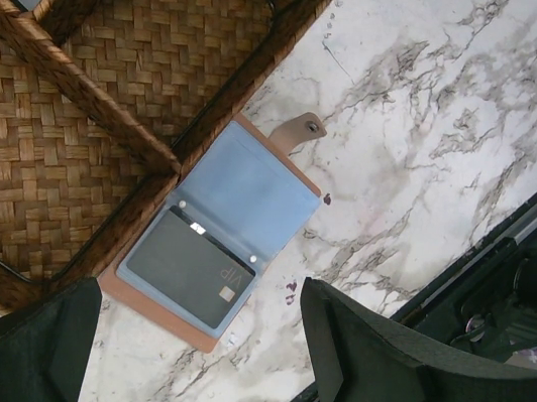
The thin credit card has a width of 54 mm.
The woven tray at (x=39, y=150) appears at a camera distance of 248 mm.
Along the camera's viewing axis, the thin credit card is 281 mm out.
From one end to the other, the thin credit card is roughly 84 mm.
